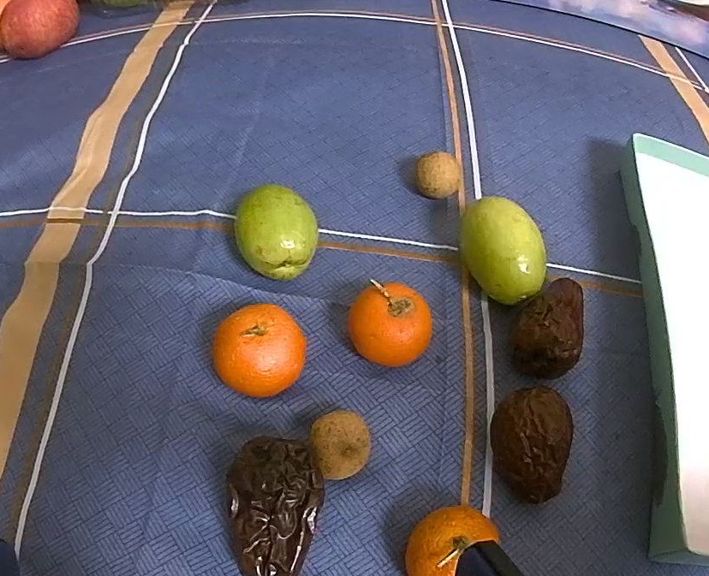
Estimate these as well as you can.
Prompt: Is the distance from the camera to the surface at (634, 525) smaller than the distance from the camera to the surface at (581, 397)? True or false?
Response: True.

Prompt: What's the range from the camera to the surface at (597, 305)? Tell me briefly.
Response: Depth: 25.1 centimeters.

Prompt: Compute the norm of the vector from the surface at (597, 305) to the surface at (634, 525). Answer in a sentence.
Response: That's roughly 10.8 centimeters.

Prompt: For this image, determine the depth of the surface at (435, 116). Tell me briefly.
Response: Somewhere near 31.7 centimeters.

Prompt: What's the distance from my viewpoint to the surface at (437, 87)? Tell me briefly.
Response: Approximately 33.4 centimeters.

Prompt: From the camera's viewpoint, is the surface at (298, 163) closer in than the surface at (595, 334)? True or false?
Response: False.

